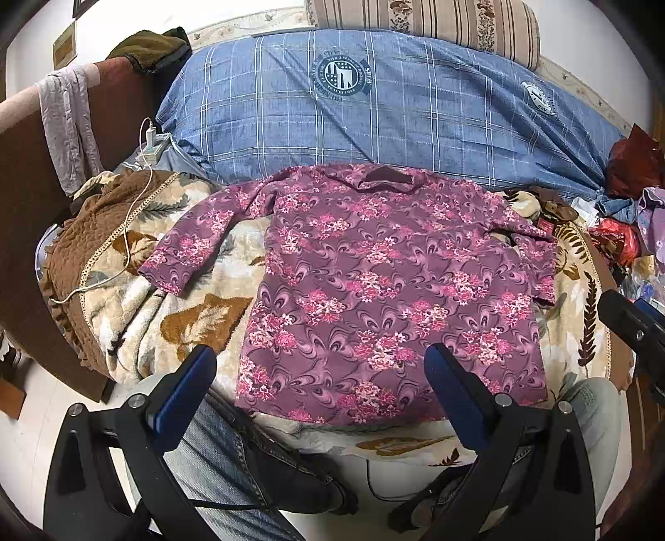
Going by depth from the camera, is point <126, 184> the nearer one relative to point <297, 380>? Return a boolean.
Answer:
false
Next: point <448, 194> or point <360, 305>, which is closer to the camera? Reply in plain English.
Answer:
It looks like point <360, 305> is nearer.
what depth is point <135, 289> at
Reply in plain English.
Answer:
Close to 339 millimetres.
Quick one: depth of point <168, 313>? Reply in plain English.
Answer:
Point <168, 313> sits about 331 millimetres away.
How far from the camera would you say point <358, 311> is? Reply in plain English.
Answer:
335 millimetres.
